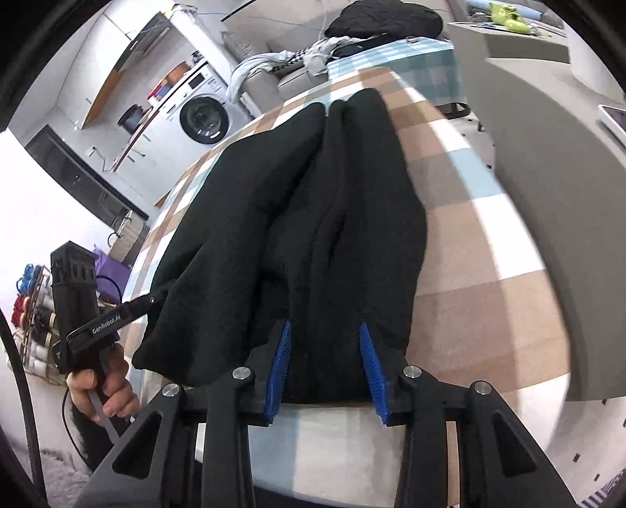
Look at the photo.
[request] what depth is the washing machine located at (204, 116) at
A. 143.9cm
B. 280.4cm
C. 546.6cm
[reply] A. 143.9cm
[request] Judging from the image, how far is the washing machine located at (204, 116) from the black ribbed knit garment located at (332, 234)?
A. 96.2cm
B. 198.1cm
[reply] B. 198.1cm
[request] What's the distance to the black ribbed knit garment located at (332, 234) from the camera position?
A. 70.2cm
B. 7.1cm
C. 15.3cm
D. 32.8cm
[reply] C. 15.3cm
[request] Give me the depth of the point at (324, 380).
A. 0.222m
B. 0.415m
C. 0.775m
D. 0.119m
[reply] D. 0.119m
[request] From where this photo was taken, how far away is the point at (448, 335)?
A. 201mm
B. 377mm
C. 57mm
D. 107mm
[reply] D. 107mm
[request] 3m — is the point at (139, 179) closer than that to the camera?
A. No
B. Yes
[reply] B. Yes
